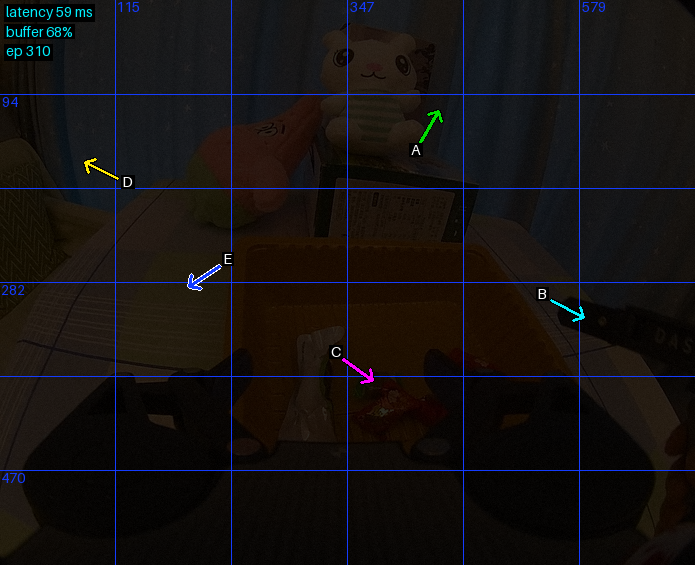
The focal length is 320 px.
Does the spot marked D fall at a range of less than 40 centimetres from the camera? No.
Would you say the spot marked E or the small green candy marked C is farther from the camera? The spot marked E.
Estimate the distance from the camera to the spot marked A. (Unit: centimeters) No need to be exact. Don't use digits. Fifty-five centimetres.
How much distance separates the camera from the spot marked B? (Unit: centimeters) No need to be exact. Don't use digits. Sixteen centimetres.
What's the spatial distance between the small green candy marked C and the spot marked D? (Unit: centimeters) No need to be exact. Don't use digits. One hundred seventeen centimetres.
